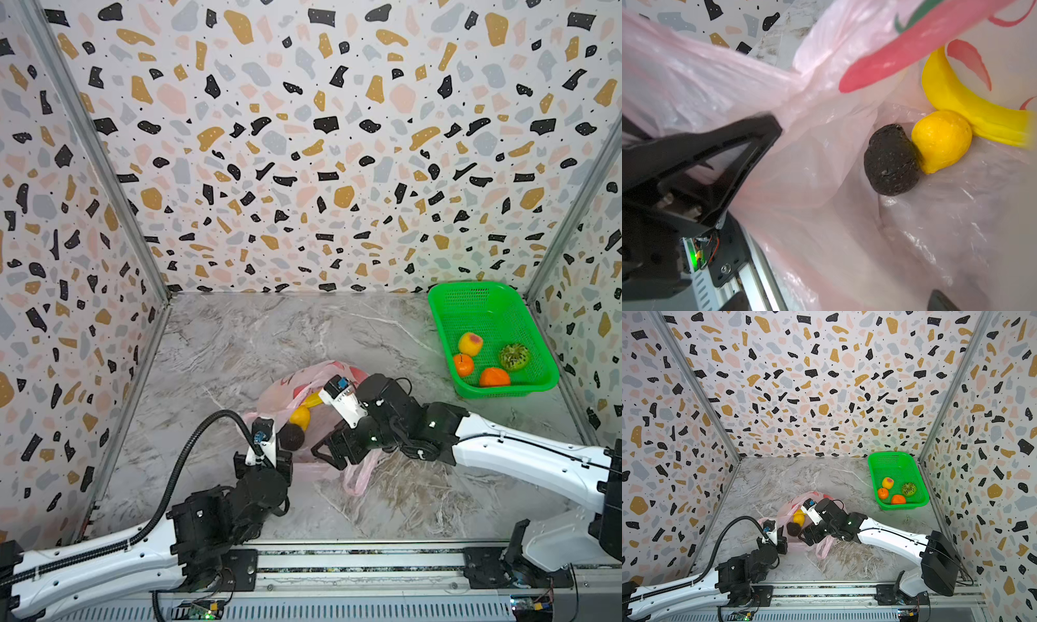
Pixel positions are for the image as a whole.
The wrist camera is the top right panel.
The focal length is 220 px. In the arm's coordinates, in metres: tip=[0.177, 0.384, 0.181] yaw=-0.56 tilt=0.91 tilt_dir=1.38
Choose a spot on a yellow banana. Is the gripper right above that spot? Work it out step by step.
Yellow banana: pixel (969, 100)
Spot straight below the gripper: (899, 279)
Error right in the image ≈ 0.093 m
Error up in the image ≈ 0.159 m
Image right, in the arm's axes = (cos(yaw), sin(yaw)) = (cos(-0.56), sin(-0.56)) = (0.847, -0.531)
Image up, in the arm's axes = (-sin(yaw), cos(yaw)) = (0.531, 0.847)
Move = error right · image right + error up · image up = 0.093 · (0.847, -0.531) + 0.159 · (0.531, 0.847) = (0.163, 0.085) m
New position = tip + move = (0.177, 0.384) + (0.163, 0.085) = (0.340, 0.469) m
Distance to move = √(0.163² + 0.085²) = 0.184 m
Lined up (within 0.02 m)? 0.184 ≥ 0.02, so no
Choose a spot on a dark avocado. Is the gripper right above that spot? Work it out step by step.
Dark avocado: pixel (892, 160)
Spot straight below the gripper: (899, 279)
Error right in the image ≈ 0.014 m (measured in the arm's xy plane; from this camera angle, the point appears left of the landing spot)
Error up in the image ≈ 0.102 m
Image right, in the arm's axes = (cos(yaw), sin(yaw)) = (cos(-0.56), sin(-0.56)) = (0.847, -0.531)
Image up, in the arm's axes = (-sin(yaw), cos(yaw)) = (0.531, 0.847)
Move = error right · image right + error up · image up = 0.014 · (0.847, -0.531) + 0.102 · (0.531, 0.847) = (0.066, 0.079) m
New position = tip + move = (0.177, 0.384) + (0.066, 0.079) = (0.243, 0.463) m
Distance to move = √(0.066² + 0.079²) = 0.103 m
Lined up (within 0.02 m)? 0.103 ≥ 0.02, so no
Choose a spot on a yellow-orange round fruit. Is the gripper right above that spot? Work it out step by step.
Yellow-orange round fruit: pixel (941, 143)
Spot straight below the gripper: (899, 279)
Error right in the image ≈ 0.060 m
Error up in the image ≈ 0.114 m
Image right, in the arm's axes = (cos(yaw), sin(yaw)) = (cos(-0.56), sin(-0.56)) = (0.847, -0.531)
Image up, in the arm's axes = (-sin(yaw), cos(yaw)) = (0.531, 0.847)
Move = error right · image right + error up · image up = 0.060 · (0.847, -0.531) + 0.114 · (0.531, 0.847) = (0.111, 0.065) m
New position = tip + move = (0.177, 0.384) + (0.111, 0.065) = (0.288, 0.449) m
Distance to move = √(0.111² + 0.065²) = 0.129 m
Lined up (within 0.02 m)? 0.129 ≥ 0.02, so no
